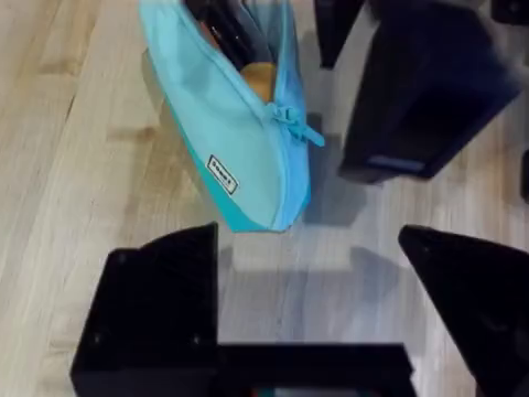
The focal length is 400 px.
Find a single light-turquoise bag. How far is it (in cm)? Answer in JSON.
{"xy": [228, 132], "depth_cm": 29.6}
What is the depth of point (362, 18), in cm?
38.8
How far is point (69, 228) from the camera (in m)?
0.359
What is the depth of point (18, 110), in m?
0.397
